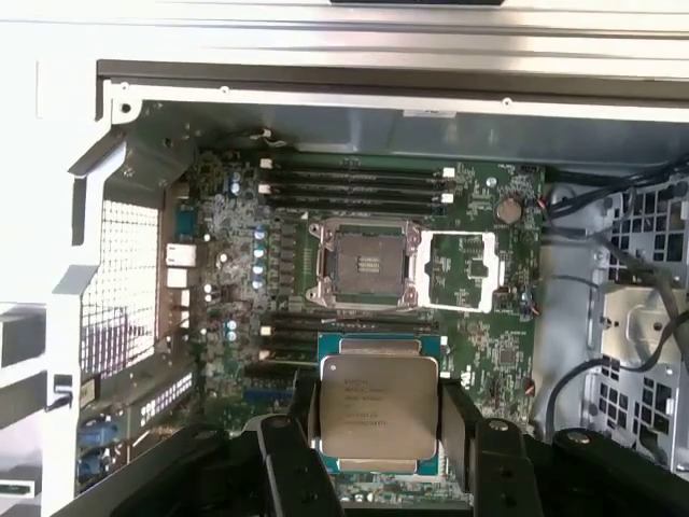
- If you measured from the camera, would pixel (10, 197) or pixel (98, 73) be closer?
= pixel (98, 73)
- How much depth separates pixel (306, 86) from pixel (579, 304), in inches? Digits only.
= 6.6
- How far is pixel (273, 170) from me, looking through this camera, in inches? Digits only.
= 13.8
